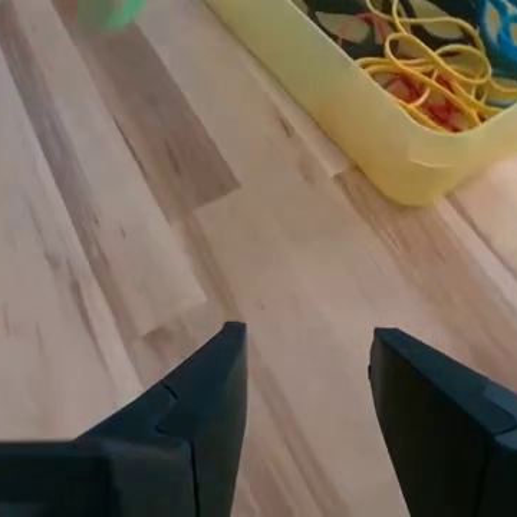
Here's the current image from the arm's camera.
I need to know whether the shallow translucent yellow plastic bin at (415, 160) is less than 24 centimetres from the hand's fingertips. -> Yes.
